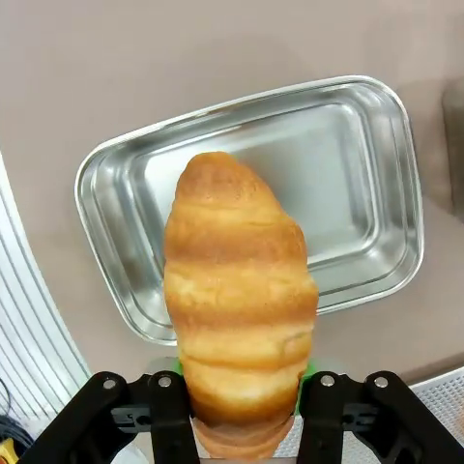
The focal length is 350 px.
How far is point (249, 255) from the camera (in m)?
0.101
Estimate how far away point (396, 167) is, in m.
0.187
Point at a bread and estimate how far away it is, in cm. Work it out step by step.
Location: (240, 289)
Edge pixels: (171, 317), (313, 283)
Span in the image = √((313 − 171)² + (317 − 283)²) = 146 px
True span ≈ 4.6 cm
Distance = focal length × true span / span in the image = 350 × 4.6 / 146 = 11.0 cm
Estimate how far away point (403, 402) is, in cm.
9.0
